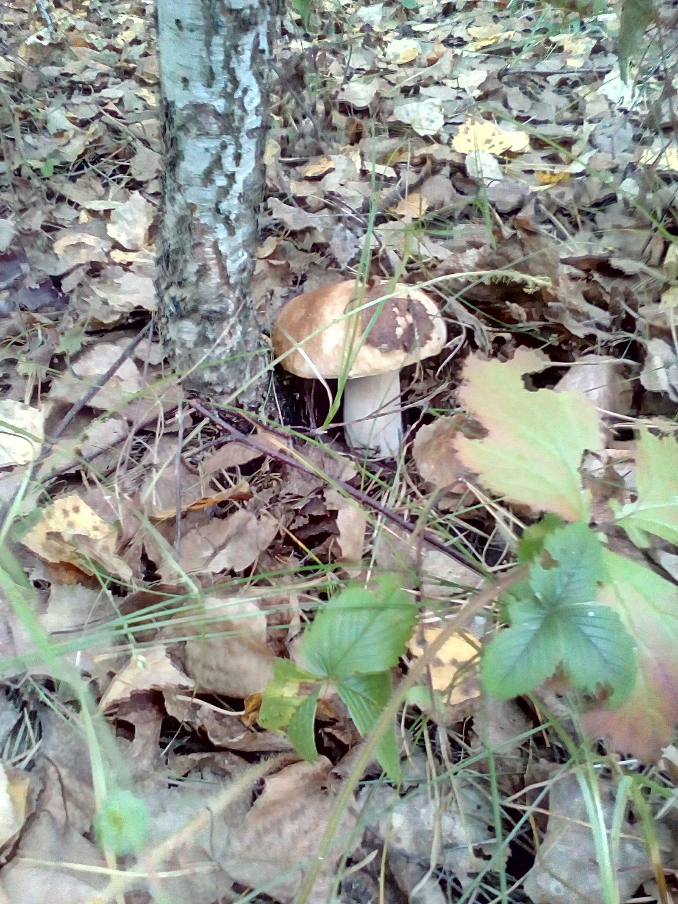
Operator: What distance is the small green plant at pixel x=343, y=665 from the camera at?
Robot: 31.2 cm
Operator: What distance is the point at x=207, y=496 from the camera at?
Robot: 46.5 cm
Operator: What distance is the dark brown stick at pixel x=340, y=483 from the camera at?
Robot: 46.2 cm
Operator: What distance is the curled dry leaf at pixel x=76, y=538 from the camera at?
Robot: 41.9 cm
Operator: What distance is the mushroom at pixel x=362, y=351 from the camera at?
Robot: 49.0 cm
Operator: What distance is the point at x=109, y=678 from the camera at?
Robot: 38.0 cm
